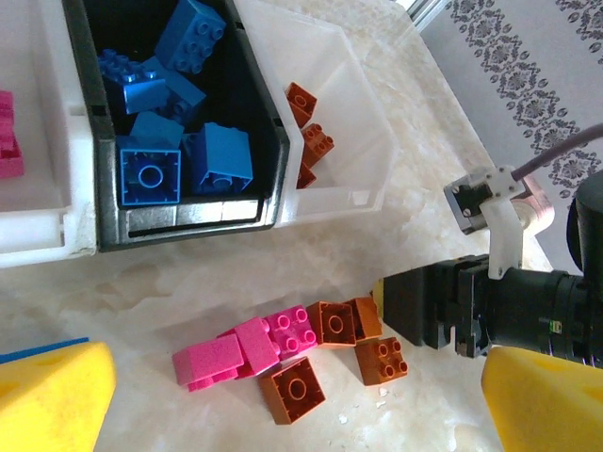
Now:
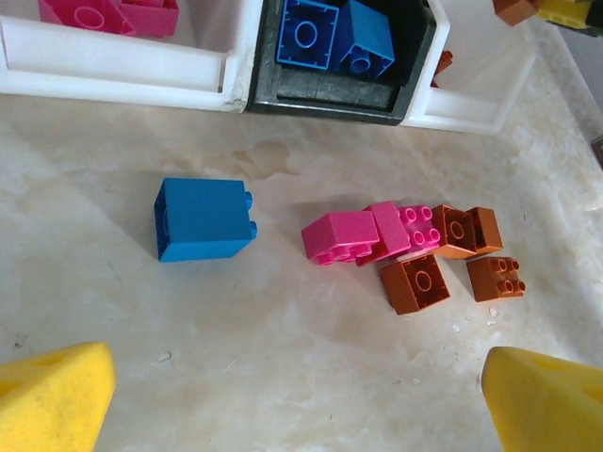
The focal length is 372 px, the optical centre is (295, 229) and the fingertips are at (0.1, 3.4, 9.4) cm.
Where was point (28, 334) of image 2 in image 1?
out of view
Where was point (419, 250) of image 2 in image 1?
[294, 356]
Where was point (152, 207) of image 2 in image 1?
out of view
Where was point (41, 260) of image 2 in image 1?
out of view
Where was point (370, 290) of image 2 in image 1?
[249, 402]
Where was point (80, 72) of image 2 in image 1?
out of view
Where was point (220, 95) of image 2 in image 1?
[63, 248]
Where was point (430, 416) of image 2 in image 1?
out of view
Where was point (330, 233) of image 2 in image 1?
[190, 367]
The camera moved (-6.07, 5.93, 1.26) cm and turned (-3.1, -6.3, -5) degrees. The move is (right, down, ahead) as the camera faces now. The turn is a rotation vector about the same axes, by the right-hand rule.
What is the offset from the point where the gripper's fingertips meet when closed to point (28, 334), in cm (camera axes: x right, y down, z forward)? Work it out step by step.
Match in image 1: out of view, so can't triangulate
Depth: about 14.9 cm
Right of the camera = (x - centre x) * depth / focal length = (28 - 295) * 14.9 / 372 = -10.7 cm
Down from the camera = (y - centre y) * depth / focal length = (334 - 229) * 14.9 / 372 = 4.2 cm
From the fingertips = (right, down, depth) - fingertips = (-10.7, 4.2, 14.9) - (0.1, 3.4, 9.4) = (-10.8, 0.8, 5.5) cm
Between the fingers? no
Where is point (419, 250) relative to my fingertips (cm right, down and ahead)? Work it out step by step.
Match in image 1: (294, 356)
Lens distortion: small
With the camera's turn undone = (294, 356) rotated by (3.1, 6.3, 5) degrees = (325, 336)
Disparity in x = 325 - 419 = -94 px
Pixels from centre = 325 - 295 = 30 px
Depth = (focal length * move right - pixels from centre * move ahead) / disparity = (372 * (-6.07) - 30 * 1.26) / (-94) = (-2258.04 - 37.8) / (-94) = -2295.84 / (-94) = 24.4 cm
Right of the camera = (x - centre x) * depth / focal length = (419 - 295) * 24.4 / 372 = 8.1 cm
Down from the camera = (y - centre y) * depth / focal length = (250 - 229) * 24.4 / 372 = 1.4 cm
From the fingertips = (right, down, depth) - fingertips = (8.1, 1.4, 24.4) - (0.1, 3.4, 9.4) = (8.0, -2.0, 15.0) cm
Between the fingers? no
